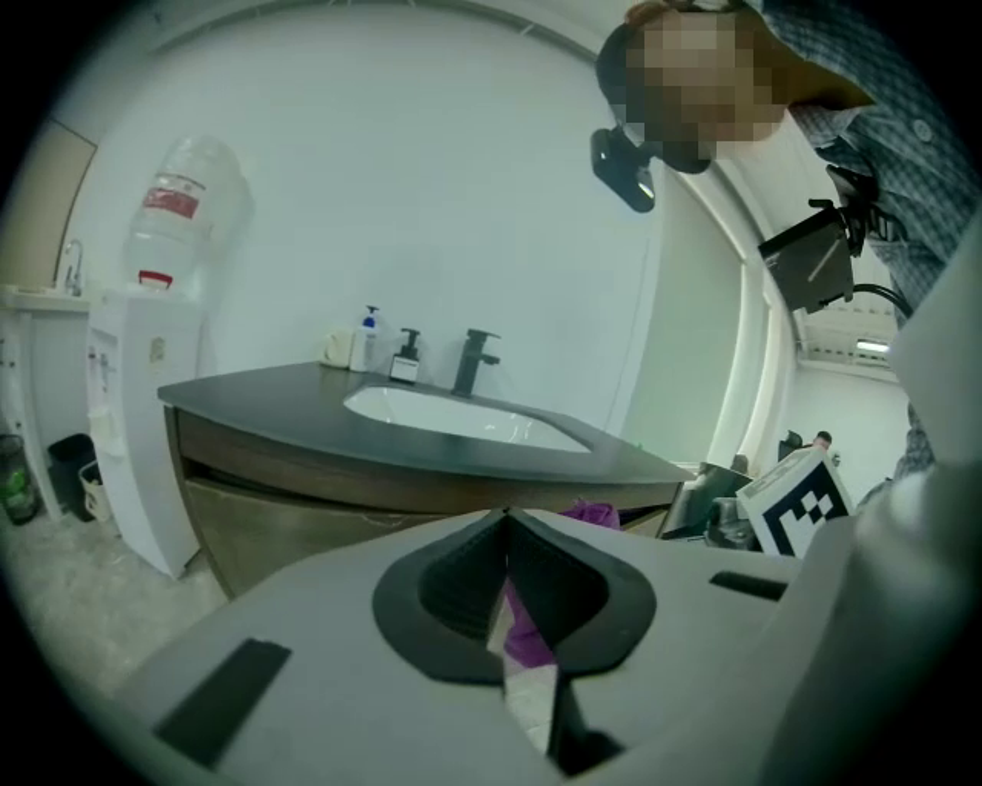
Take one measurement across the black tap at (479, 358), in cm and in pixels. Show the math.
True size: about 17.6 cm
Edges: (470, 394), (486, 332)
Size in pixels = sqrt((486 - 470)^2 + (394 - 332)^2) = 64 px
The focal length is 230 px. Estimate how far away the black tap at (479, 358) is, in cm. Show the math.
Depth = focal length * true size / size in pixels = 230 * 17.6 / 64 = 63.3 cm
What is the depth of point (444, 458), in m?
0.23
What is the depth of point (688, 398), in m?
1.29
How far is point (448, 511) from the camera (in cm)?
23.3
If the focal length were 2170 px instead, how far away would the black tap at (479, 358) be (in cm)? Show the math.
Depth = focal length * true size / size in pixels = 2170 * 17.6 / 64 = 596.8 cm
